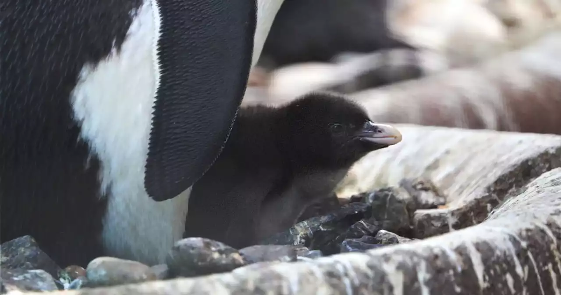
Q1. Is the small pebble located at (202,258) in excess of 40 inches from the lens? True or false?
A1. False

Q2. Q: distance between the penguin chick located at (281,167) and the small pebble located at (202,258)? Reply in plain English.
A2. About 6.8 inches apart.

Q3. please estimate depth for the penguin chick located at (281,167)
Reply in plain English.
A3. Around 22.3 inches.

